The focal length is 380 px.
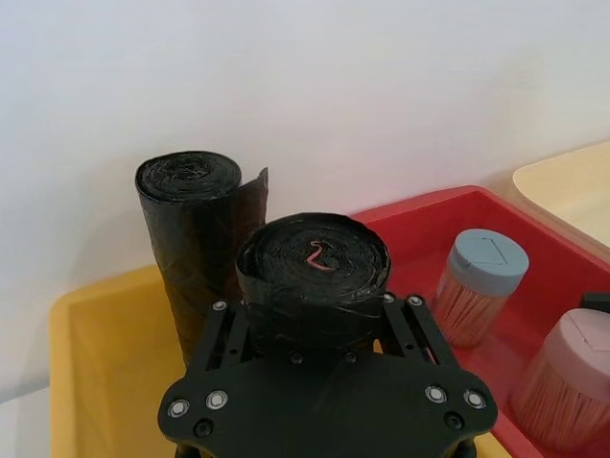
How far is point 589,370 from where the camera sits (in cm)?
20.3

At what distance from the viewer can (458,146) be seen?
13.71 inches

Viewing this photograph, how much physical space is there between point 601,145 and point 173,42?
503 millimetres

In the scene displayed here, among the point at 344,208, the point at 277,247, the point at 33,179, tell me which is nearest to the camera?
the point at 277,247

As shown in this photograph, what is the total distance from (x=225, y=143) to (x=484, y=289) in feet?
0.659

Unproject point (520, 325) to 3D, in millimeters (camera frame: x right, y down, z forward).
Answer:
(188, 84, 327)

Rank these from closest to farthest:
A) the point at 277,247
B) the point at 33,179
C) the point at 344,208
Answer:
1. the point at 277,247
2. the point at 33,179
3. the point at 344,208

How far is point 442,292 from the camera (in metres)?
0.293

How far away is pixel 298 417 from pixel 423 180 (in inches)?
11.18

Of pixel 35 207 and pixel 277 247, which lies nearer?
pixel 277 247

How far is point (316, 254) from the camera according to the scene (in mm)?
140

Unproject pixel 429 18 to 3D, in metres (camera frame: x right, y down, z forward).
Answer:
(0.085, -0.144, 0.257)

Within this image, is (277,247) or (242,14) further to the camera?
(242,14)

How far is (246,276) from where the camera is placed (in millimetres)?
130

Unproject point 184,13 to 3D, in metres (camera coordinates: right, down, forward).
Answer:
(-0.060, -0.108, 0.188)

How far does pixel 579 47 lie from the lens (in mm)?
358

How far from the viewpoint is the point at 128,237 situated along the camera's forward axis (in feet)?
0.799

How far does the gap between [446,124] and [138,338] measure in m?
0.299

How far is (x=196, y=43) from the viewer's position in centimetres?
19.8

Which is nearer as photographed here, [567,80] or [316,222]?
[316,222]

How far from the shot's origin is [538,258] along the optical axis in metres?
0.324

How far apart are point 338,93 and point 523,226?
20.7 centimetres

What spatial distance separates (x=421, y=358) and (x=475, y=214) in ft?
0.904
